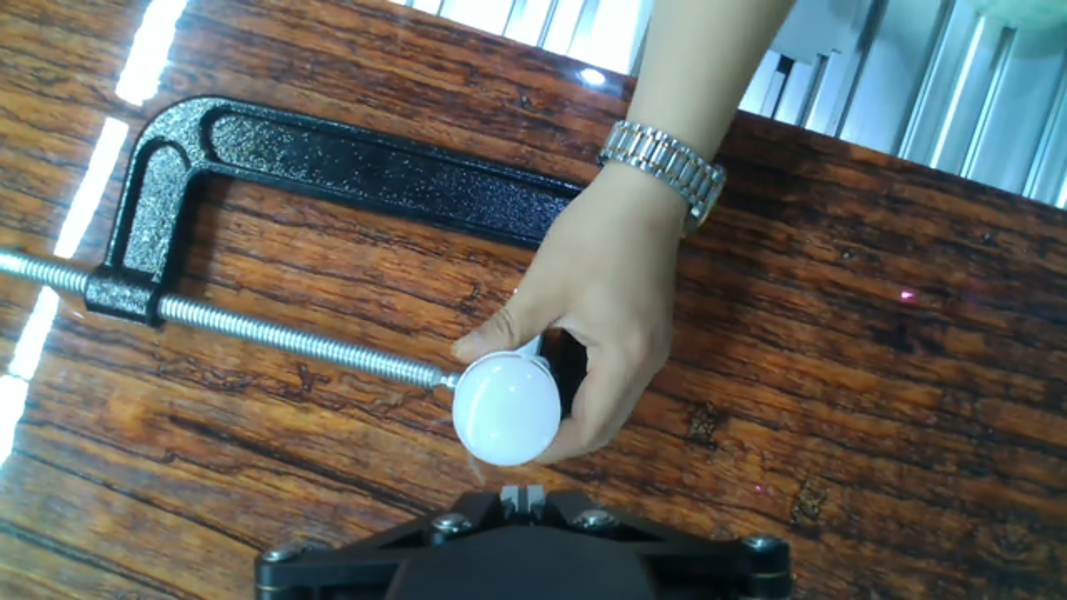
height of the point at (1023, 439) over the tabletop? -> 0 mm
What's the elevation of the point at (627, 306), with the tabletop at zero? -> 117 mm
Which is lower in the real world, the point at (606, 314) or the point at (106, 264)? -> The point at (106, 264)
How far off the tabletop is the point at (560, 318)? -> 105 mm
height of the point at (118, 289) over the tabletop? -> 26 mm
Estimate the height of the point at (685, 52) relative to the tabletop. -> 119 mm
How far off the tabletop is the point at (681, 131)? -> 116 mm
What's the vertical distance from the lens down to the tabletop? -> 441 mm
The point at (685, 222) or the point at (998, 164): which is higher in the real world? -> The point at (685, 222)
